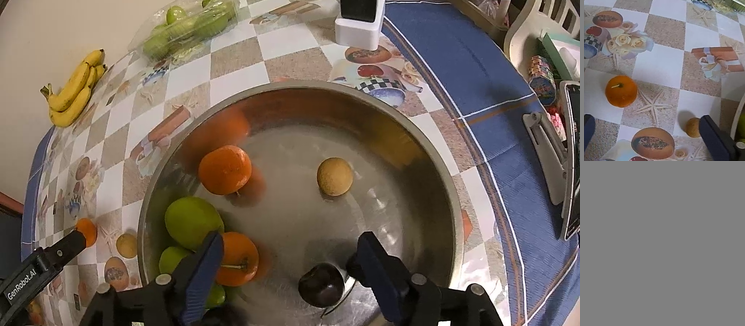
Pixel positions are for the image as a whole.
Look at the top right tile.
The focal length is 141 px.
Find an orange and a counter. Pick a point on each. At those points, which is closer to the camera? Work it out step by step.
Orange: at (621, 91), depth ≈ 14.8 cm
Counter: at (666, 24), depth ≈ 22.2 cm
Depths: 14.8 < 22.2
Answer: orange
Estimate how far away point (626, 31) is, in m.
0.210
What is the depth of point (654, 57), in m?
0.198
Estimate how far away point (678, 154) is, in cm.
15.2
